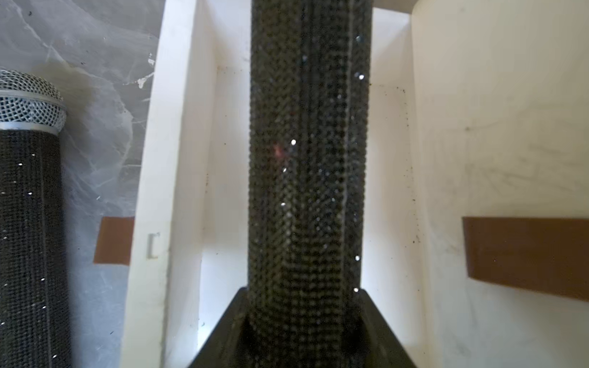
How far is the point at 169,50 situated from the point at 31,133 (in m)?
0.158

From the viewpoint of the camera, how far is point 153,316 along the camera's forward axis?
95mm

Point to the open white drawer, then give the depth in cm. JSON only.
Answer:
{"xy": [182, 143], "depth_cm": 10.8}

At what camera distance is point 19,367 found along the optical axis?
0.550 feet

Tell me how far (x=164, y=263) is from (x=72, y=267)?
17.8 cm

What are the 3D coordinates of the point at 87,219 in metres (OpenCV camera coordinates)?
(-0.180, 0.028, 0.215)

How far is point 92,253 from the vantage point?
0.213m

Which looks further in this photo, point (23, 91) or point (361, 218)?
point (23, 91)

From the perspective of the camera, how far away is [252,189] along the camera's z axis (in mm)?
70

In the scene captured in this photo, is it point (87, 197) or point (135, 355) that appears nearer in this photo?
point (135, 355)

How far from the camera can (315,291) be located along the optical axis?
0.067 meters

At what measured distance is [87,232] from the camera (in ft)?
0.702

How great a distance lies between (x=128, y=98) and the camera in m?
0.232

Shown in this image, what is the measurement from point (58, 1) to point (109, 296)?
26.4 cm

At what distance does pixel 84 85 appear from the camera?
224 mm

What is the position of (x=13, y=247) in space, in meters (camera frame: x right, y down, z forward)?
(-0.192, 0.040, 0.171)

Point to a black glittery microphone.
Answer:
(306, 143)

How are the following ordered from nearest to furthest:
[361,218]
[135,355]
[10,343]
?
[361,218], [135,355], [10,343]

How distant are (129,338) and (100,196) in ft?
0.572
